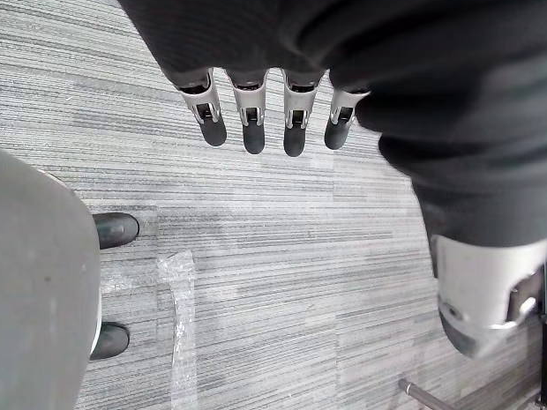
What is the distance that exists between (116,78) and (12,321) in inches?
20.76

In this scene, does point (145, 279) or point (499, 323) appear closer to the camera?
point (499, 323)

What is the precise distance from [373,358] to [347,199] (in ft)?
1.540

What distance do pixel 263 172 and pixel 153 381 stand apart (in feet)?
1.628

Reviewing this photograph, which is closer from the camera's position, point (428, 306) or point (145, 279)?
point (145, 279)

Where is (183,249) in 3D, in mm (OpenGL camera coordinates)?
(-188, -96, -576)

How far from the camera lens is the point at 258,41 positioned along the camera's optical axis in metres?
0.075

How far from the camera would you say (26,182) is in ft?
0.617

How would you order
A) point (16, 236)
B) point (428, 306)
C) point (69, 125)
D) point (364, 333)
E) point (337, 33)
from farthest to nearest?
point (428, 306)
point (364, 333)
point (69, 125)
point (16, 236)
point (337, 33)

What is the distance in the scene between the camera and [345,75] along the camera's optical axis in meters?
0.075

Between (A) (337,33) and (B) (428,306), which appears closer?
(A) (337,33)

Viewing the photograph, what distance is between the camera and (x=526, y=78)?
0.154ft

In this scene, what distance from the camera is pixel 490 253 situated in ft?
0.251

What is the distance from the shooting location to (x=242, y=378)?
1.988 feet

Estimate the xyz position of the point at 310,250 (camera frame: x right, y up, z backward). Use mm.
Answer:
(97, -120, -696)

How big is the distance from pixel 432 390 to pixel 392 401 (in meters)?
0.181

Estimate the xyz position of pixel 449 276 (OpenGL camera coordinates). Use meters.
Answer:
(0.063, -0.026, -0.093)

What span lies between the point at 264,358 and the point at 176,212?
15.63 inches

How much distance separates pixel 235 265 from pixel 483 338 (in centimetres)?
55.1

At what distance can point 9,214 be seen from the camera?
0.165 m

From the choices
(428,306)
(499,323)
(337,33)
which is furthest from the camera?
(428,306)

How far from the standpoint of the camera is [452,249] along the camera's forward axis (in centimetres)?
8.6

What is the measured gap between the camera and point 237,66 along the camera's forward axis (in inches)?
3.42
